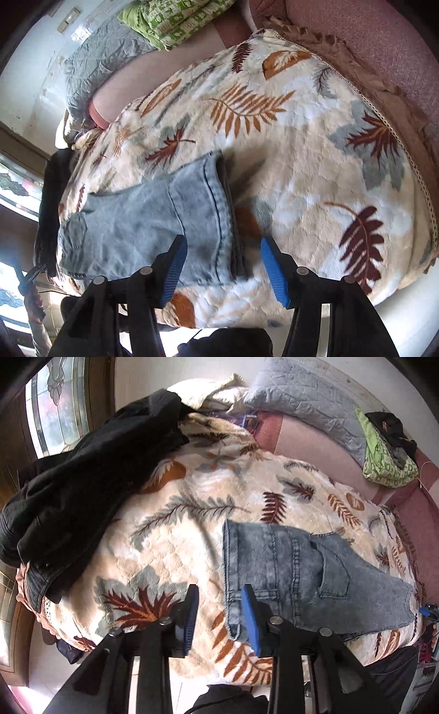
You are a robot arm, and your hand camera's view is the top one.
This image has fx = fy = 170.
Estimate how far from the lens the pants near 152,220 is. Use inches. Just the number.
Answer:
9.6
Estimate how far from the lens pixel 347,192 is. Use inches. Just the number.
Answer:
5.7
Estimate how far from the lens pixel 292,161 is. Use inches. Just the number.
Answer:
7.5
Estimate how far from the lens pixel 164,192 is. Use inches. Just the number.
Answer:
10.0
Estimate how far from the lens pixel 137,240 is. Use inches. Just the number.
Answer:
9.5
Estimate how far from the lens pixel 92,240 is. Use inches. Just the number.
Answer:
12.1
